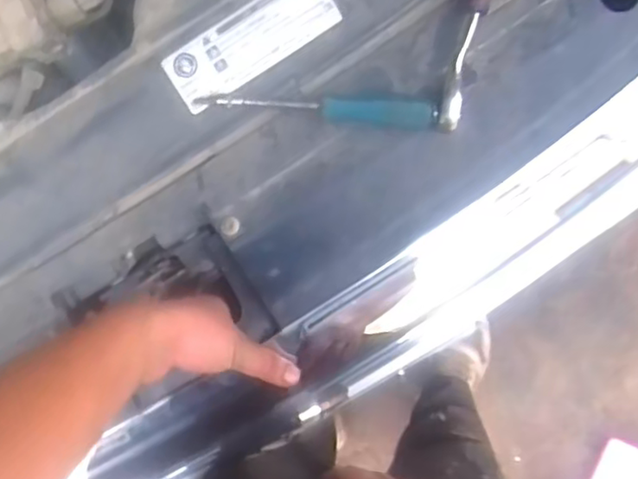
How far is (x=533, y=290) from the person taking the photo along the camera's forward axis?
1.232m

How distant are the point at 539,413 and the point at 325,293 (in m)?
0.922

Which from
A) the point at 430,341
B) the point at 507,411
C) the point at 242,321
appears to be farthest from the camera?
the point at 507,411

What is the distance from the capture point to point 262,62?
473 millimetres

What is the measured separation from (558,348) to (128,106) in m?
1.029

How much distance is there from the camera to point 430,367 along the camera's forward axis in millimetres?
1235

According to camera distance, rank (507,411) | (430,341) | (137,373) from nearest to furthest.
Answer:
1. (137,373)
2. (430,341)
3. (507,411)

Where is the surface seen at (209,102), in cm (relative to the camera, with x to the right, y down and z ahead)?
(-7.8, -9.8, 47.5)

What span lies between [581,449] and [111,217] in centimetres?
111.2

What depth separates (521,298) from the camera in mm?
1233

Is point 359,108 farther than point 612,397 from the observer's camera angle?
No

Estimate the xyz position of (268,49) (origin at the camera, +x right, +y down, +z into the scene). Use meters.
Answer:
(-0.036, -0.134, 0.470)

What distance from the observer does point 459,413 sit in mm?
1112

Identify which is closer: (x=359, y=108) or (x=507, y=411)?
(x=359, y=108)

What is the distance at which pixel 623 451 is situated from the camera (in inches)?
47.74

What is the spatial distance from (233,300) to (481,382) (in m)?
0.829

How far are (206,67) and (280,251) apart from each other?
14.6cm

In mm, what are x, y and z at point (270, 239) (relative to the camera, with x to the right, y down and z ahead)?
(-37, 0, 508)

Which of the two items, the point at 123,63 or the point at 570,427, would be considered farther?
the point at 570,427

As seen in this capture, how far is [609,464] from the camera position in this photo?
1.236 meters

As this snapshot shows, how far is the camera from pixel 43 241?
0.499 meters

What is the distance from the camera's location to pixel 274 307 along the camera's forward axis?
0.519 meters

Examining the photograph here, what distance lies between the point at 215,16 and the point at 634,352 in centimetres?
110.2
